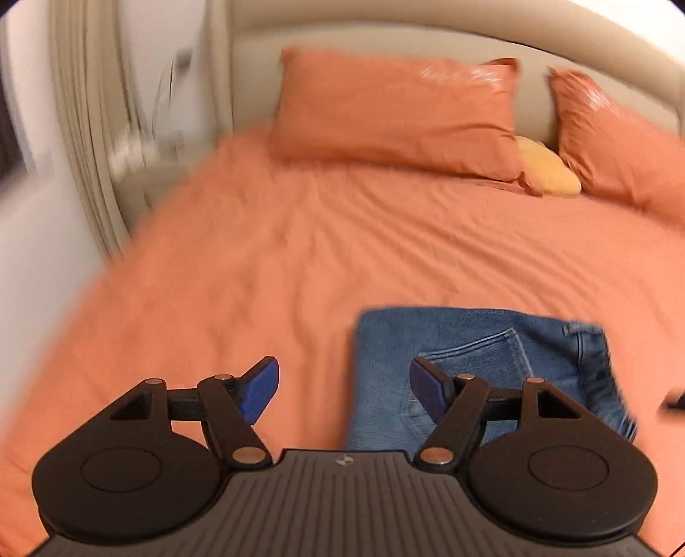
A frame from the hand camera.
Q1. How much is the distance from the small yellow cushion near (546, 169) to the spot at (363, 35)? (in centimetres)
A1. 68 cm

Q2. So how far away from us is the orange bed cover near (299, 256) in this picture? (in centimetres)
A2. 51 cm

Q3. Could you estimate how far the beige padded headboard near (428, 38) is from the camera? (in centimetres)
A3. 74 cm

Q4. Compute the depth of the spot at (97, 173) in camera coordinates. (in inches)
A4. 36 in

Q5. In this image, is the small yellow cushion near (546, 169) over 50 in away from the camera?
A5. nope

